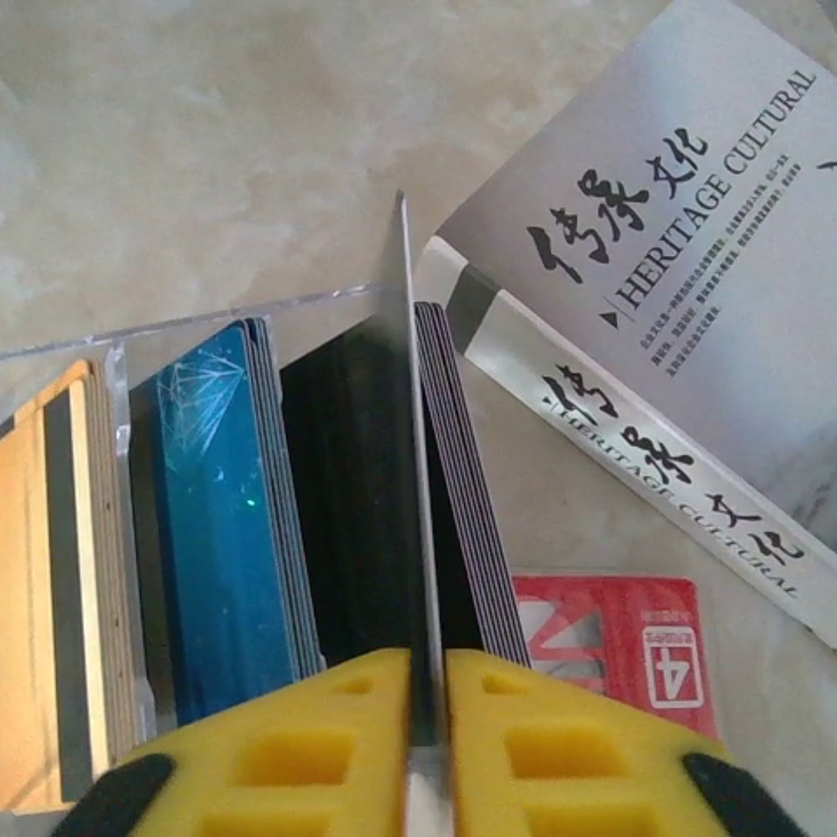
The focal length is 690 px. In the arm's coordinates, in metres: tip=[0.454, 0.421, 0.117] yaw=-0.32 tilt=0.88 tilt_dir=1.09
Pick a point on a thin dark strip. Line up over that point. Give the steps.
Thin dark strip: pixel (74, 754)
Spot straight below the gripper: (354, 706)
Gap right in the picture ≈ -0.059 m
Gap up in the picture ≈ -0.010 m
Picture right, in the arm's axes = (cos(yaw), sin(yaw)) = (cos(-0.32), sin(-0.32)) = (0.949, -0.315)
Picture up, in the arm's axes = (-sin(yaw), cos(yaw)) = (0.315, 0.949)
Move = gap right × picture right + gap up × picture up = -0.059 × (0.949, -0.315) + (-0.010) × (0.315, 0.949) = (-0.059, 0.009) m
New position = tip + move = (0.454, 0.421) + (-0.059, 0.009) = (0.395, 0.430) m
Distance to move = √((-0.059)² + 0.009²) = 0.060 m
Lined up to begin with (within 0.02 m)? 0.060 ≥ 0.02, so no
